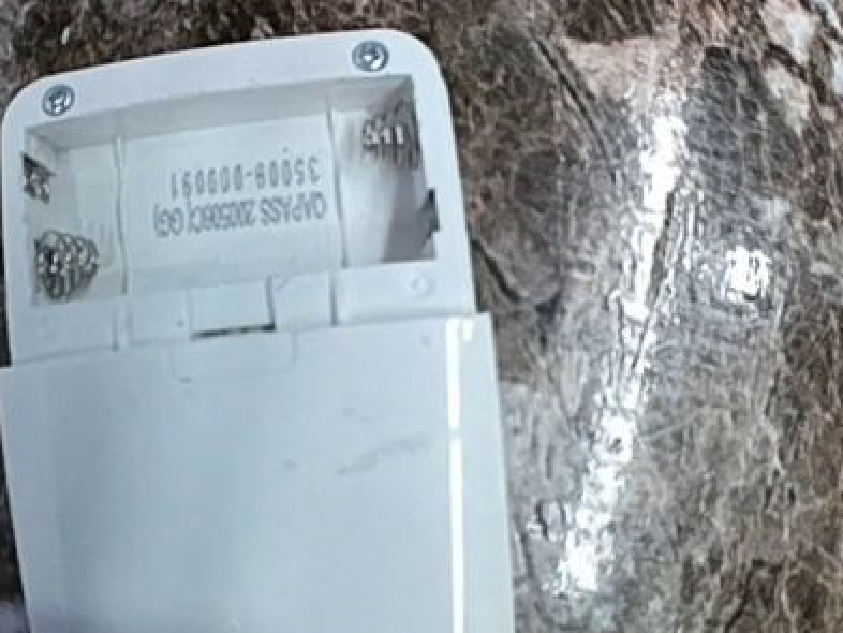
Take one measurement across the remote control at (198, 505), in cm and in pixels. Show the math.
Real size ≈ 5.3 cm
Edges: (14, 521), (505, 479)
Size in pixels = √((505 − 14)² + (521 − 479)²) = 493 px
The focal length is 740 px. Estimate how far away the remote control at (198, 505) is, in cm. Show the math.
Distance from the camera = focal length × real size / size in pixels = 740 × 5.3 / 493 = 8.0 cm
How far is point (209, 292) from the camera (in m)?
0.08
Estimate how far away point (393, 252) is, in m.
0.09
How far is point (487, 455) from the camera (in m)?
0.07
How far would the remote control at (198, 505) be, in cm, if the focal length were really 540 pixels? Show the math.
Distance from the camera = focal length × real size / size in pixels = 540 × 5.3 / 493 = 5.8 cm
